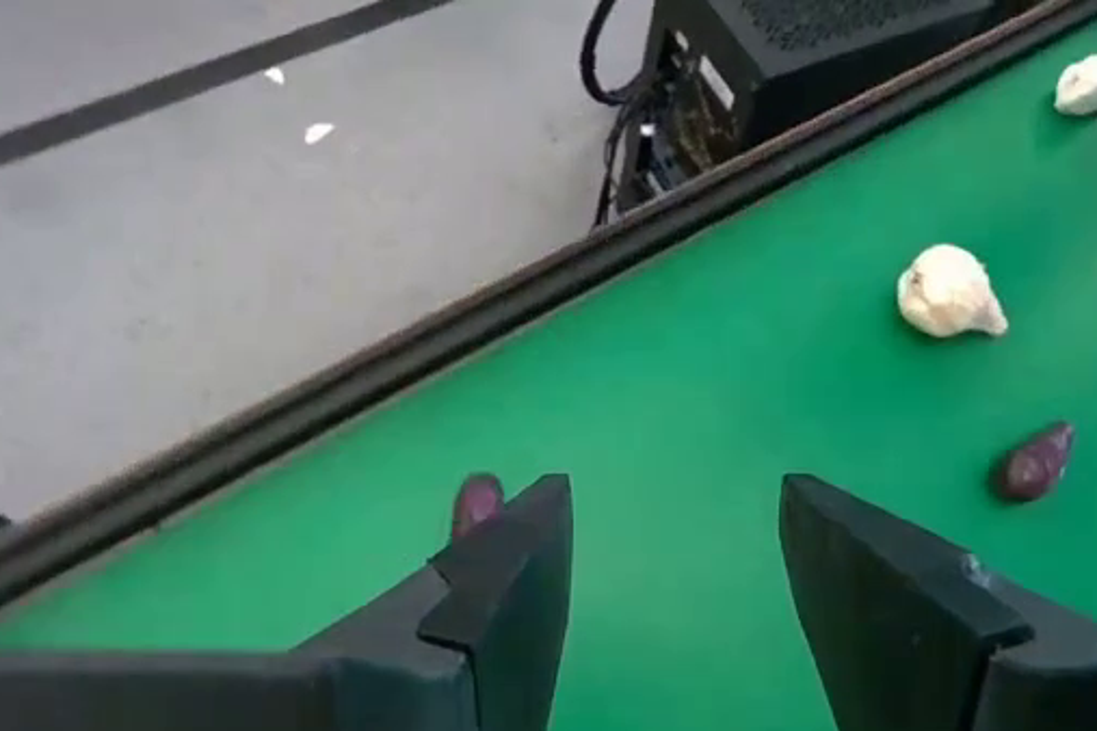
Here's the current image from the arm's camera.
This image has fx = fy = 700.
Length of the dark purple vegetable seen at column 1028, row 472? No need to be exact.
0.04 metres
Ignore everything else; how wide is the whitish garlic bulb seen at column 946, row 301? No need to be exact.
0.04 metres
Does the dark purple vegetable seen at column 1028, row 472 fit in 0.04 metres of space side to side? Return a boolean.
true
